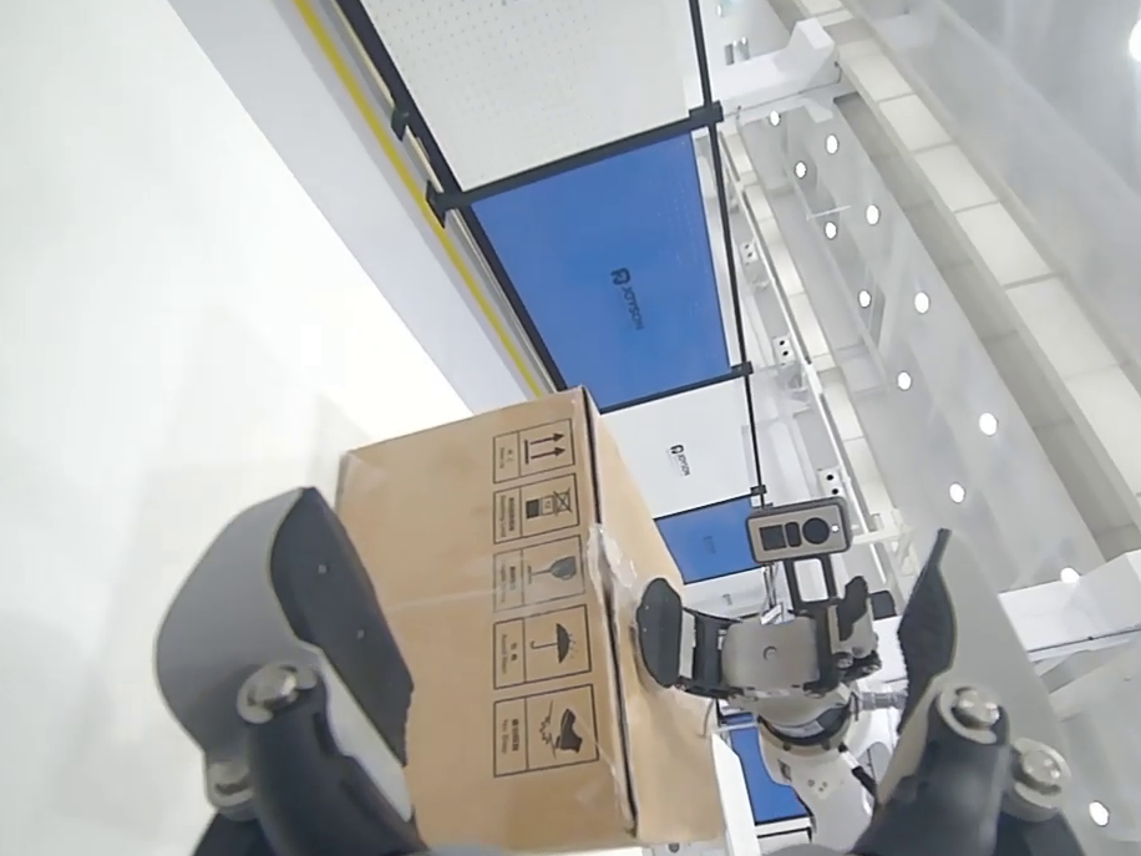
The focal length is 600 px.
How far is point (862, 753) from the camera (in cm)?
39.5
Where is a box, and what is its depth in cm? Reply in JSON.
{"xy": [506, 538], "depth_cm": 29.7}
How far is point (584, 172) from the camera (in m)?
2.339
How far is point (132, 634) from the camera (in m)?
0.221
